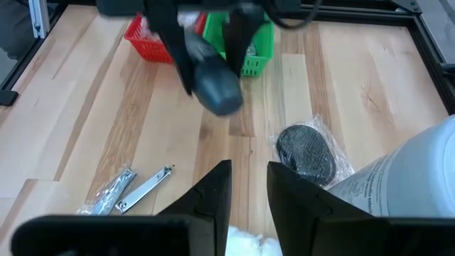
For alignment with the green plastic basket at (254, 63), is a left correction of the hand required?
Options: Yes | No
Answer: No
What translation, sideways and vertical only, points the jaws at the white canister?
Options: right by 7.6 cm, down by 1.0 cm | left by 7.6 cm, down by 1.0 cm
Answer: right by 7.6 cm, down by 1.0 cm
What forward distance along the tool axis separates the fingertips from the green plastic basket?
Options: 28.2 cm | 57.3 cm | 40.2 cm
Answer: 28.2 cm
